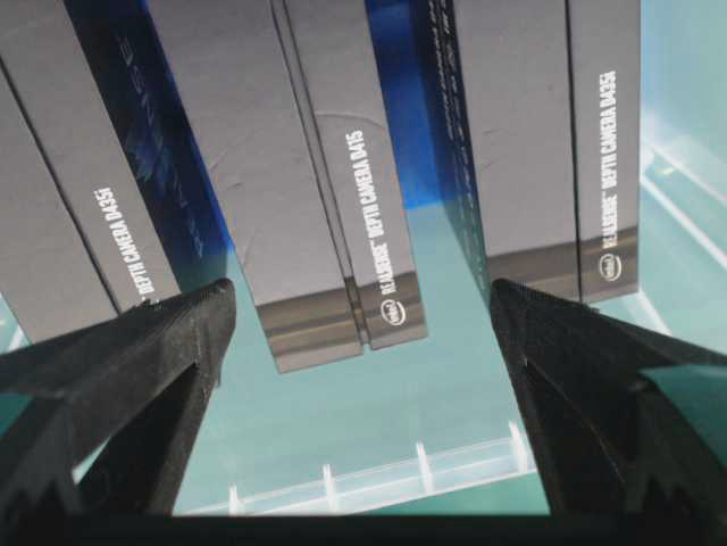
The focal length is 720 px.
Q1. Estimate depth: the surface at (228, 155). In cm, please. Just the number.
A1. 20.9

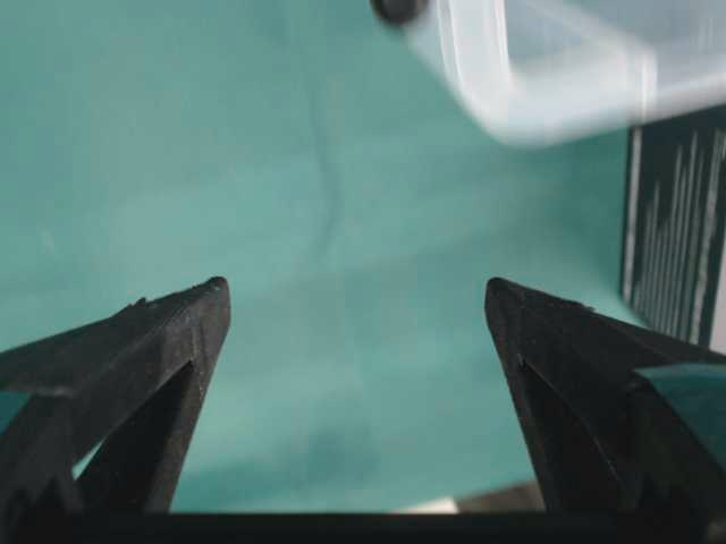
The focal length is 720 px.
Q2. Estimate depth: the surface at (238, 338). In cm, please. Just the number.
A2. 40.8

